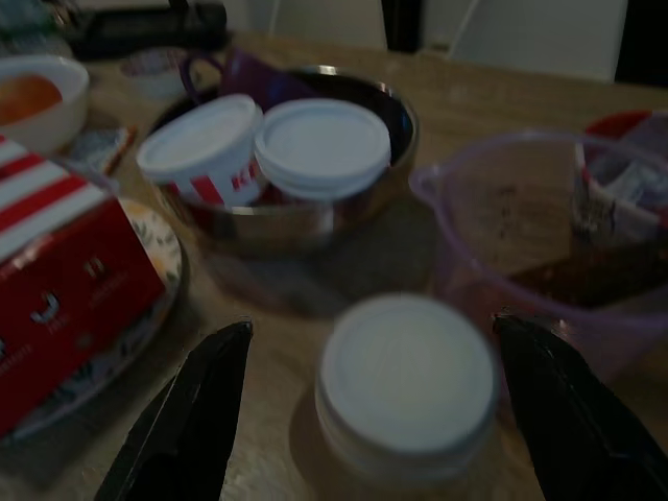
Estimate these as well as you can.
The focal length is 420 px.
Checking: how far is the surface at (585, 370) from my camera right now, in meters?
roughly 0.078 meters

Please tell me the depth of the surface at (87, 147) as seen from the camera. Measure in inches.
roughly 18.5 inches

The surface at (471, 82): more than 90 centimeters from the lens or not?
no

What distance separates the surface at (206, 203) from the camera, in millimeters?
roughly 265 millimeters

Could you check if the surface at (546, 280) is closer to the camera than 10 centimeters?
no

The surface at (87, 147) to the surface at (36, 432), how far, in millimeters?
roughly 331 millimeters

